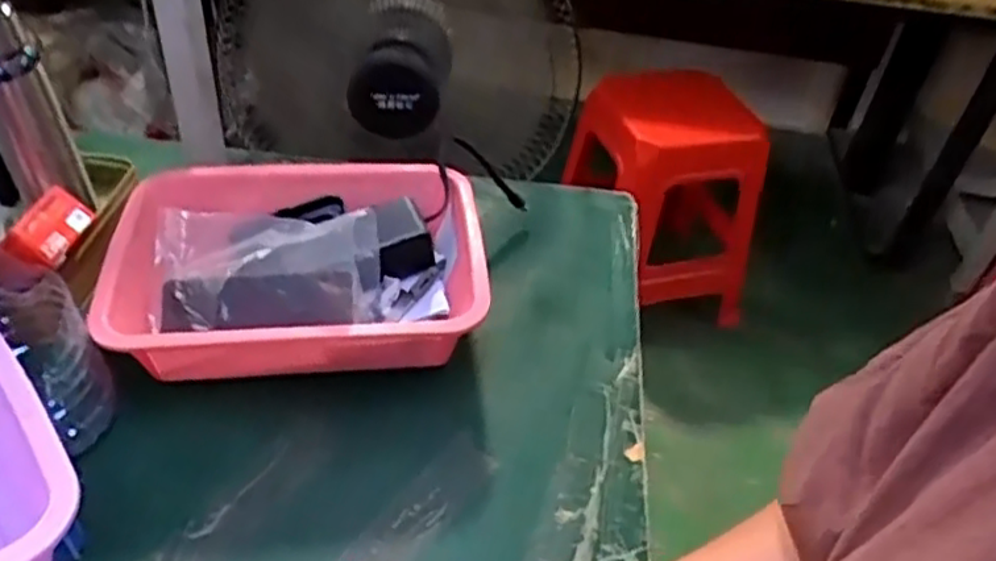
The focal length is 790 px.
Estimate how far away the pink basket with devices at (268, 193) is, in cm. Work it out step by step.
Opposite edges: (95, 285), (489, 275)
True size ≈ 33.9 cm
Size in the image = sqrt((489 - 95)^2 + (285 - 275)^2) = 394 px
Distance from the camera = focal length * true size / size in the image = 790 * 33.9 / 394 = 68.0 cm
